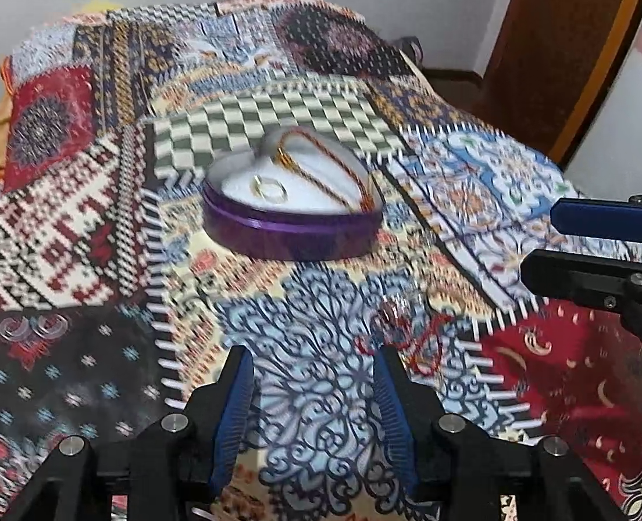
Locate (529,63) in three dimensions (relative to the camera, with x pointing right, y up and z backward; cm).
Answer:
(114.1, 107.8, -148.8)

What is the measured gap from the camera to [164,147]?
0.767 feet

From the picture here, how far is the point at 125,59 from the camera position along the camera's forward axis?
0.440m

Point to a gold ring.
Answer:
(269, 189)

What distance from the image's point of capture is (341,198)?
0.672 ft

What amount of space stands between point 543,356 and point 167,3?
4.821 ft

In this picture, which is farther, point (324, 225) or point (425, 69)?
point (425, 69)

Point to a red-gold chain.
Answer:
[325, 170]

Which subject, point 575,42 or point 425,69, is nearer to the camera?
point 575,42

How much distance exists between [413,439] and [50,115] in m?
0.575

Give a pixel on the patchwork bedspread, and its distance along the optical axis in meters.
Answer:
[40, 269], 0.170 meters

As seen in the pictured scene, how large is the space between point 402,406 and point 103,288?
0.171 meters

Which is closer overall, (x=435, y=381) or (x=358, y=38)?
(x=435, y=381)

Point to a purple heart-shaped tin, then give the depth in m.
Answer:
[289, 239], 0.179 m

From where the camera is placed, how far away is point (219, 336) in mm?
151

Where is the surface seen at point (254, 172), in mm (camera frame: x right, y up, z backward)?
(-40, 53, -207)

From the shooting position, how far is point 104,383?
0.135m

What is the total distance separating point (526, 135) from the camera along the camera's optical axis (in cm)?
166.1

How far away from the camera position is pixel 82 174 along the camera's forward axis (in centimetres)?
21.2

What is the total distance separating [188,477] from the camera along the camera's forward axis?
60mm

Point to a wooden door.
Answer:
(581, 8)

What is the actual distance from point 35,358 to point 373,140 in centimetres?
28.8
